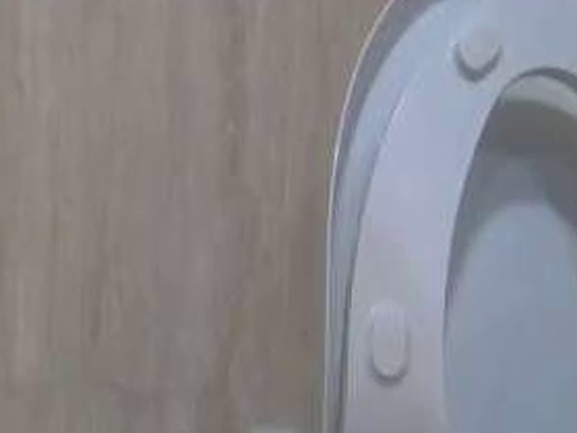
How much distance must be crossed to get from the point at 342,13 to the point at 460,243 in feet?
1.122

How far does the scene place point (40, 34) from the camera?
80.1 centimetres

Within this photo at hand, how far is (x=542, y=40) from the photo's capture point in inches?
24.64

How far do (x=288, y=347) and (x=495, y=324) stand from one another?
0.941 feet

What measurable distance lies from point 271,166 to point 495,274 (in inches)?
12.30

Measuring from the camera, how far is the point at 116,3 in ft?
2.726

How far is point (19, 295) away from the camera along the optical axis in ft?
2.530

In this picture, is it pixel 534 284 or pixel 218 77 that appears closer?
pixel 534 284

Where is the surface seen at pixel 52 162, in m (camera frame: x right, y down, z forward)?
(-0.294, -0.051, 0.795)

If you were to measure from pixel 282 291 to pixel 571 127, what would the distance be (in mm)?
364

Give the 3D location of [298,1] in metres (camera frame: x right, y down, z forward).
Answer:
(0.006, -0.208, 0.898)

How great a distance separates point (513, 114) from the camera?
2.180 ft

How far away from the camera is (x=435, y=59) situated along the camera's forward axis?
1.976ft

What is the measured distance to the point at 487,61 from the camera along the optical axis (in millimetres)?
605

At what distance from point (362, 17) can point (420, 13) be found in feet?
0.893

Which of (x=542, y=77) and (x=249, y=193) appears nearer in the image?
(x=542, y=77)

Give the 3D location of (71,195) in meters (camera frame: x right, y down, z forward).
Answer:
(-0.272, -0.020, 0.799)

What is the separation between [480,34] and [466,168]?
0.088 meters

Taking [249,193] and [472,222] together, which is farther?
[249,193]

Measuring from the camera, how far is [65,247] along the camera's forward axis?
0.792 m

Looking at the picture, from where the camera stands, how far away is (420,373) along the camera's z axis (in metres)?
0.549
